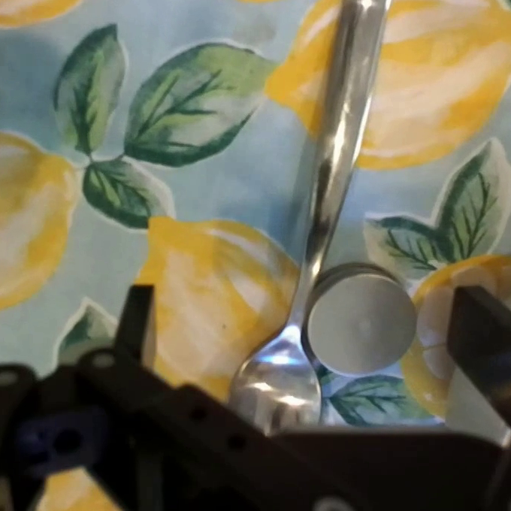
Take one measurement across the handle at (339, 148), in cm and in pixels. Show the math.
Physical size ≈ 1.5 cm
Edges: (317, 144), (358, 153)
Apparent size = √((358 - 317)² + (153 - 144)²) = 42 px
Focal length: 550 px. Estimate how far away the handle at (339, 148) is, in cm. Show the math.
Distance from the camera = focal length × physical size / apparent size = 550 × 1.5 / 42 = 19.6 cm
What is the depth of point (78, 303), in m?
0.21
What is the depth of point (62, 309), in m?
0.21
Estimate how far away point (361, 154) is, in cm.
20.1
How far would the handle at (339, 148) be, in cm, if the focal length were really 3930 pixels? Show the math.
Distance from the camera = focal length × physical size / apparent size = 3930 × 1.5 / 42 = 140.4 cm
